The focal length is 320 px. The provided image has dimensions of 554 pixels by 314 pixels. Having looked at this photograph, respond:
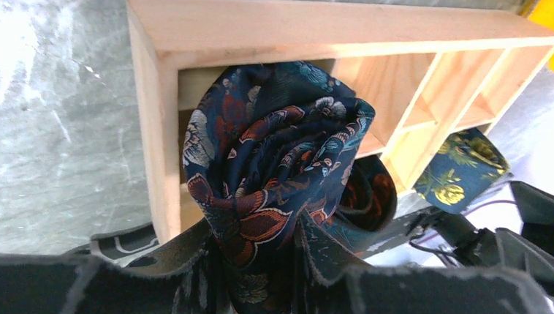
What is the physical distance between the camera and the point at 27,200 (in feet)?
0.573

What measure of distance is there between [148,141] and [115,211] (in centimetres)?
7.7

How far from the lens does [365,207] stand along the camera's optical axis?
0.202 metres

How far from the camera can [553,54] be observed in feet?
0.897

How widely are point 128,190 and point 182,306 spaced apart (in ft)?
0.559

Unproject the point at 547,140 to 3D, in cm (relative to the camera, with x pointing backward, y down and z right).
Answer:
(-72.2, -3.7, 62.6)

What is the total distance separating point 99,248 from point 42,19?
15.3 cm

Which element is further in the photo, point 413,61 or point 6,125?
point 413,61

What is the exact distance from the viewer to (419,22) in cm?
19.0

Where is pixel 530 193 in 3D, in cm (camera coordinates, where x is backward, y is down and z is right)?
(-36.8, 4.3, 30.0)

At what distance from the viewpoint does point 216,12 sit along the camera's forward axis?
13.6 centimetres

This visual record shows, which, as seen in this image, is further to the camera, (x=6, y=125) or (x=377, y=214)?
(x=377, y=214)

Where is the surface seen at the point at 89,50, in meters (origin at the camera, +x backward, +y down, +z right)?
(-0.141, -0.047, -0.083)

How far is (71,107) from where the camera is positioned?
6.02 inches

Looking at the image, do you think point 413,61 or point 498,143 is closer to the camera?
point 413,61

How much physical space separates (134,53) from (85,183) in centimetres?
8.9

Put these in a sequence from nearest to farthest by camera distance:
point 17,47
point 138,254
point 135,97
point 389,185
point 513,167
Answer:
point 17,47, point 135,97, point 389,185, point 138,254, point 513,167

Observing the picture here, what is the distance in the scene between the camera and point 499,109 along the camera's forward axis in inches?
11.74

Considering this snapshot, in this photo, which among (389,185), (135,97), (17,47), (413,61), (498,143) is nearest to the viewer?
(17,47)

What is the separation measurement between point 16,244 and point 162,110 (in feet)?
0.517

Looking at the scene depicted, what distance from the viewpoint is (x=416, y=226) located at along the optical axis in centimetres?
62.1

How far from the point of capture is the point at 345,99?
0.443 ft
